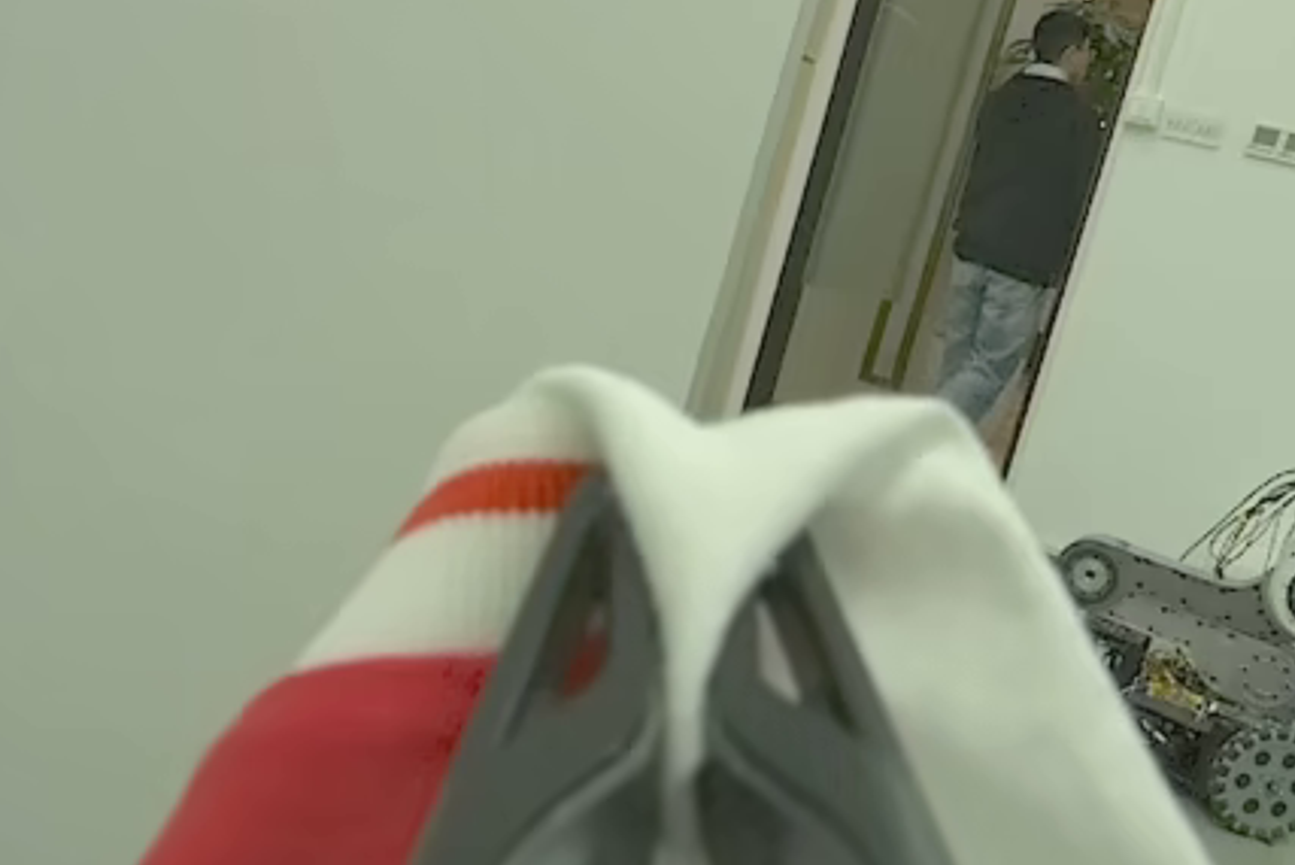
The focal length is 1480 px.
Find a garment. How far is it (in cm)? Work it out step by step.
Position in the image: (1041, 138)
Edge pixels: (998, 267), (1062, 74)
Apparent size = sqrt((1062 - 998)^2 + (267 - 74)^2) = 203 px
Real size: about 55.6 cm
Distance from the camera = focal length * real size / apparent size = 1480 * 55.6 / 203 = 405.4 cm
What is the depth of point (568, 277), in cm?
107.7
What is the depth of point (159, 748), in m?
0.90
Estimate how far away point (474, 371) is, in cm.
101.9
